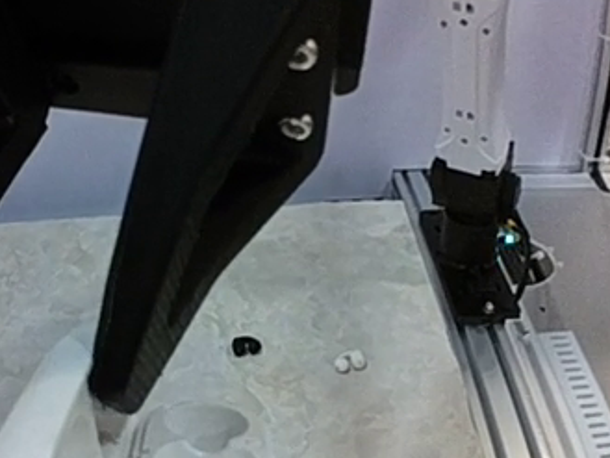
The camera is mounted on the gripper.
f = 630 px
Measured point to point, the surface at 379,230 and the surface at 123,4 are 25 in apart.
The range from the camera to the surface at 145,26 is 5 in.
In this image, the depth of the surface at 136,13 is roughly 5 in.
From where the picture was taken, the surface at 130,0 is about 4 in away.
